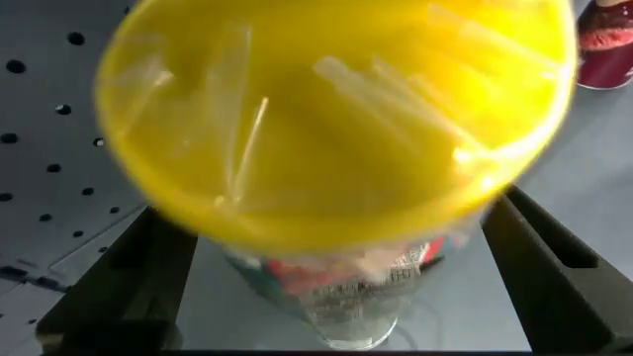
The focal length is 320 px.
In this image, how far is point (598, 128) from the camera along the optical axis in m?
0.272

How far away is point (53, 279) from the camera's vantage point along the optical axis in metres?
0.225

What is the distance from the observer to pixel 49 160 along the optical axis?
175mm

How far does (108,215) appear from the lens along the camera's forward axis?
0.219m

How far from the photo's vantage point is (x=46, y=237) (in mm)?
202

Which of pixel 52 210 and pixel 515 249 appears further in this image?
pixel 52 210

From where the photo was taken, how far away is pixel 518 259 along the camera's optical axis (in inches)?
3.67

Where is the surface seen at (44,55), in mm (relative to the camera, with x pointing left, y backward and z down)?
(121, -145, -58)

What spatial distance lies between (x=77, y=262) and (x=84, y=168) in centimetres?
8.1

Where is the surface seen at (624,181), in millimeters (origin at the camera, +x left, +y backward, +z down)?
(-234, -243, -3)

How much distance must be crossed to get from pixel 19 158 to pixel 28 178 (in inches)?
0.53

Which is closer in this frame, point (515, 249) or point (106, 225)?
point (515, 249)

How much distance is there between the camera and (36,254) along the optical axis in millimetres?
205

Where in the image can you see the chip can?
(336, 128)

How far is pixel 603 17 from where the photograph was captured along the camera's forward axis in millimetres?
256

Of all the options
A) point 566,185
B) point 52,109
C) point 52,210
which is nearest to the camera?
point 52,109
